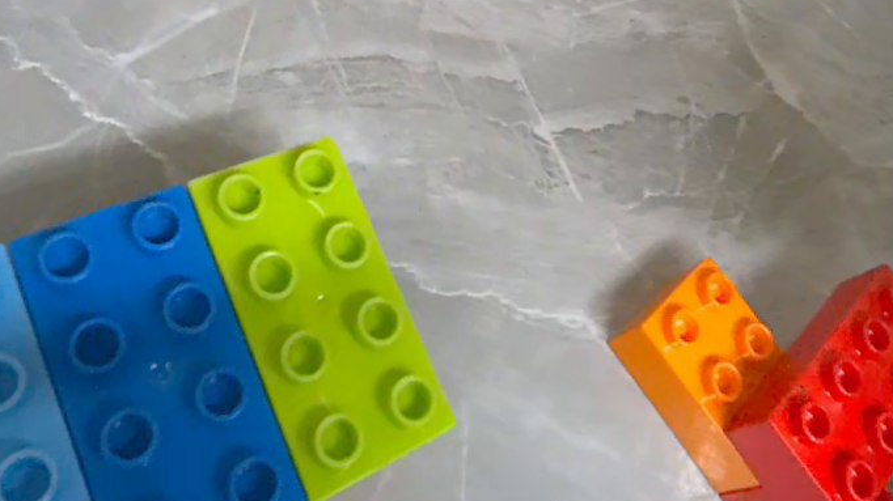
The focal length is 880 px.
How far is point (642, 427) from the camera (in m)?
0.24
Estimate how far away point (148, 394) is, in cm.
15.6
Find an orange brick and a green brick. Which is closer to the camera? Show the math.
Orange brick: at (701, 348), depth ~ 23.2 cm
Green brick: at (351, 386), depth ~ 17.2 cm
Comparison: 17.2 < 23.2
Answer: green brick
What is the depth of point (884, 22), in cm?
35.1
